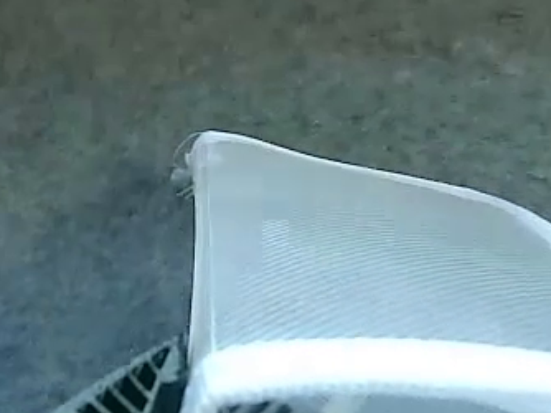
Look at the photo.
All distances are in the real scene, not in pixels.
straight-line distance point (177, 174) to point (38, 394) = 13 cm.
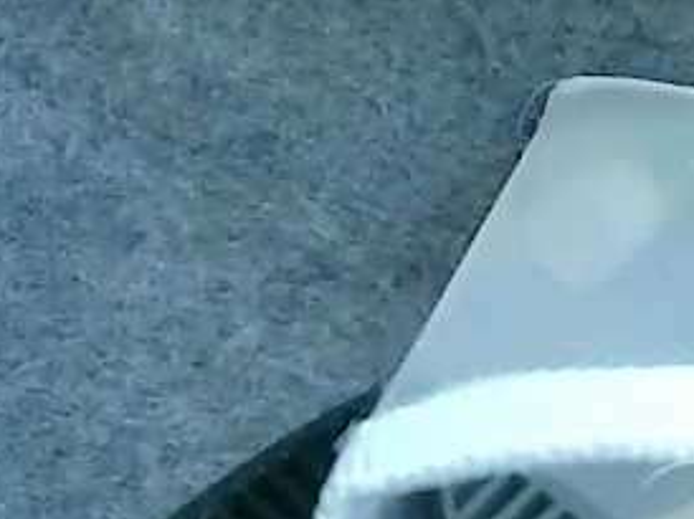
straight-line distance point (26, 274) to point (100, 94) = 5 cm.
